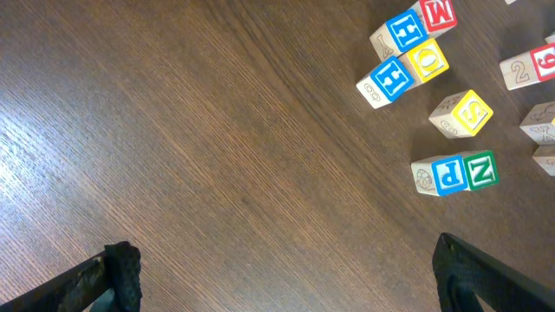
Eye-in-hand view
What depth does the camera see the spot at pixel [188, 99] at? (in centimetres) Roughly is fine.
25 cm.
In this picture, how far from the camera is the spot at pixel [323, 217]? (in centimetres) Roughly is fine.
26 cm.
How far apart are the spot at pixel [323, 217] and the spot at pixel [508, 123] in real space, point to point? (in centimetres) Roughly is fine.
21 cm.
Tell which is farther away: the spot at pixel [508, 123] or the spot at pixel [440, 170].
The spot at pixel [508, 123].
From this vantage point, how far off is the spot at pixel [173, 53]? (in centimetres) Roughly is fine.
25 cm.
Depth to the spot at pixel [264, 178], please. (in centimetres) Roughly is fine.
25 cm.
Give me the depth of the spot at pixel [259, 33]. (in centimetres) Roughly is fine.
26 cm.
